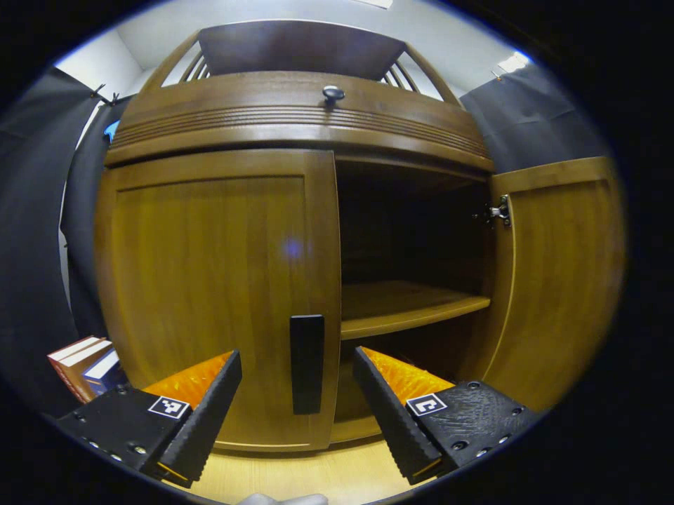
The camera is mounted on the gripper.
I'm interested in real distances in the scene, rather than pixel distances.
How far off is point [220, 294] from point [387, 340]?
536mm

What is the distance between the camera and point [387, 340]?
584mm

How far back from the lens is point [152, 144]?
147mm

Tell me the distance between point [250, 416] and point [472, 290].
388mm

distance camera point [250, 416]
189mm

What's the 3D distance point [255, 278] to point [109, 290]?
166mm

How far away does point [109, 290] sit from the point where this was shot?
137mm

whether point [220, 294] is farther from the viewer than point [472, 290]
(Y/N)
N

